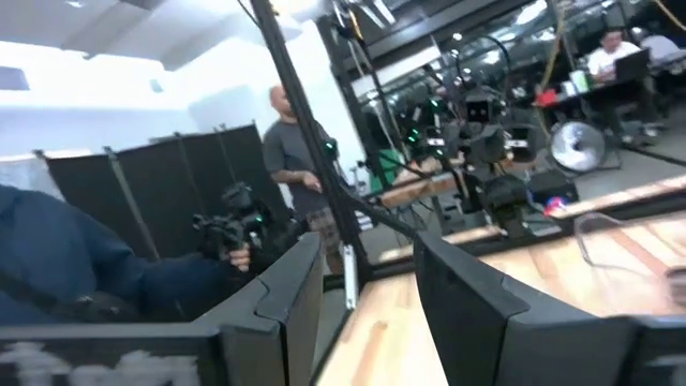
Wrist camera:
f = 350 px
Input: Of pixel (100, 208) and pixel (562, 27), which lies nearer to the camera?
Output: Pixel (100, 208).
Input: Is it pixel (332, 180) or pixel (316, 85) that's farther from the camera?
Output: Pixel (316, 85).
Input: For this image, determine the depth of pixel (229, 36).
Output: 13.4 feet.
Input: Roughly how far is pixel (100, 208) from pixel (562, 27) in the actual scene?
Output: 16.5 feet.
Input: What's the distance from my viewpoint to pixel (482, 308)?
Output: 0.2 feet.
Input: How far would I have to move to get from pixel (316, 85) to pixel (482, 308) in a straight line?
Output: 14.6 feet.
